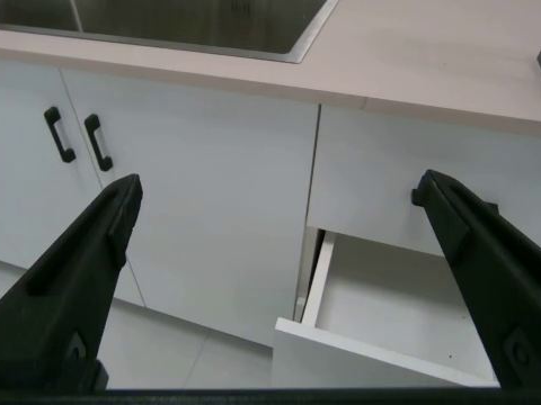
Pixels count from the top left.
### pixel (129, 347) vs pixel (266, 248), which is further away
a) pixel (129, 347)
b) pixel (266, 248)
a

### From the camera, how far is pixel (349, 56)?
a) 50.7 cm
b) 82.9 cm
a

### Verify: pixel (380, 291) has smaller depth from the camera than pixel (194, 149).
a) No
b) Yes
a

### quick q: pixel (522, 154) under 26 cm from the cam?
a) Yes
b) No
b

### Find the real distance, not the image one, between pixel (460, 361) and pixel (129, 347).
a) 44.3 cm
b) 74.9 cm
b

### Let me know the depth of pixel (460, 361).
a) 35.3 cm
b) 20.2 cm
c) 61.4 cm
c

### How far from pixel (349, 56) is pixel (194, 149)?
a) 25.3 cm
b) 47.8 cm
a

